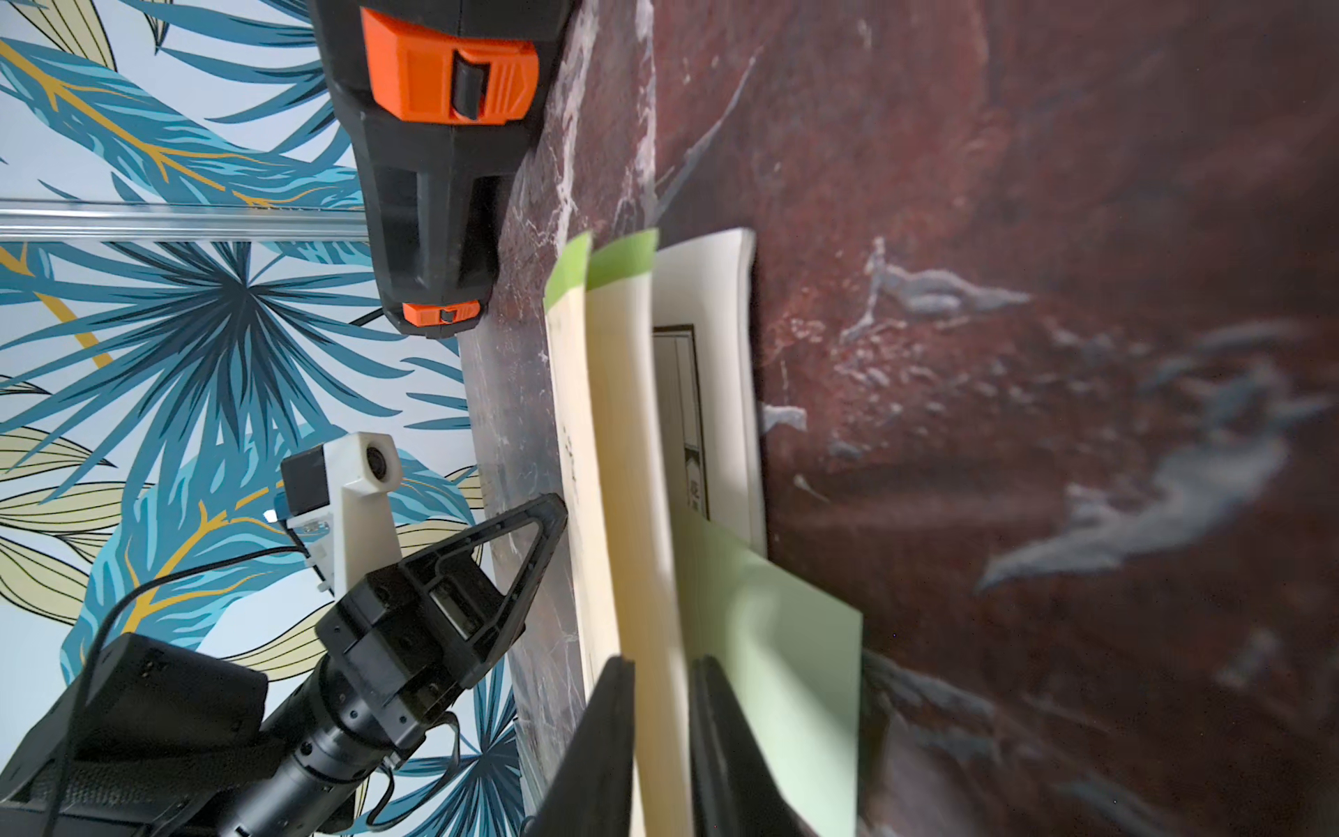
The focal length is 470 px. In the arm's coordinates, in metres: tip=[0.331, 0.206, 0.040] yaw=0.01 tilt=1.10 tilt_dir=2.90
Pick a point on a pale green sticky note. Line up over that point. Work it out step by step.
Pale green sticky note: pixel (778, 632)
Where the gripper would land: (758, 640)
Error right in the picture ≈ 0.004 m
Error up in the picture ≈ 0.004 m
Picture right, in the arm's axes = (cos(yaw), sin(yaw)) = (cos(0.01), sin(0.01)) = (1.000, 0.010)
Picture up, in the arm's axes = (-sin(yaw), cos(yaw)) = (-0.010, 1.000)
Move = error right × picture right + error up × picture up = 0.004 × (1.000, 0.010) + 0.004 × (-0.010, 1.000) = (0.004, 0.004) m
Target = tip + move = (0.331, 0.206) + (0.004, 0.004) = (0.335, 0.210) m
Distance to move = √(0.004² + 0.004²) = 0.006 m
Already lined up (within 0.02 m)? 0.006 < 0.02, so yes
